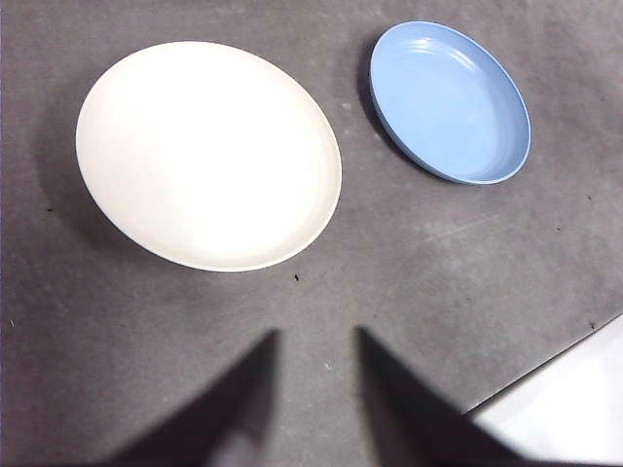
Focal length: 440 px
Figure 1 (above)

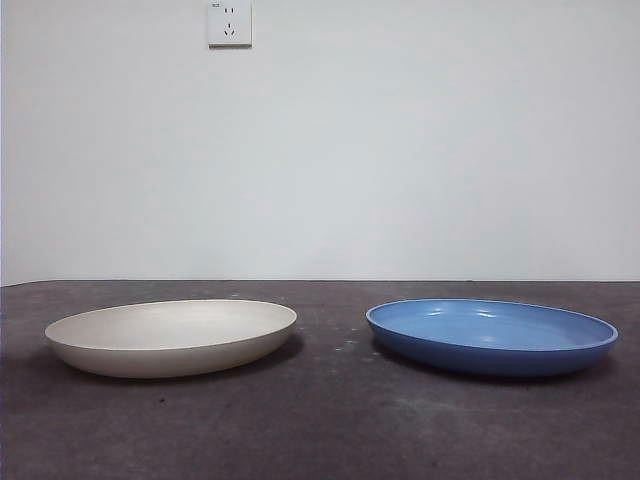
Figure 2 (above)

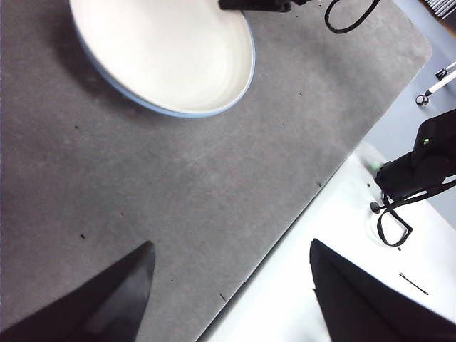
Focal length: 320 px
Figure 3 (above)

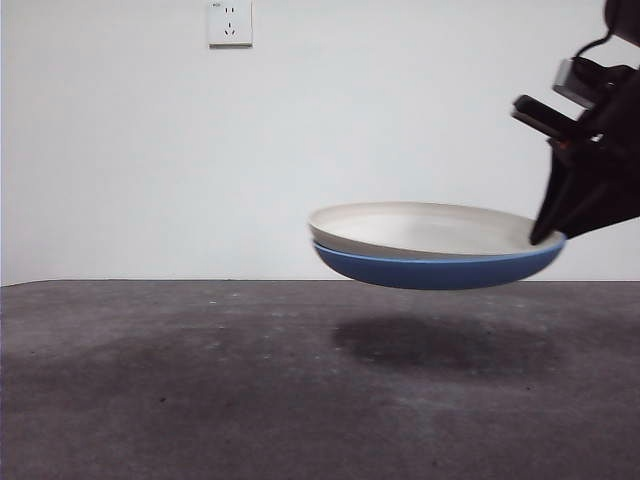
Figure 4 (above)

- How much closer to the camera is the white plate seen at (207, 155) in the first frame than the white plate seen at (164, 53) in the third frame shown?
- 3.0 inches
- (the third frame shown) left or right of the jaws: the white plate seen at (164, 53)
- left
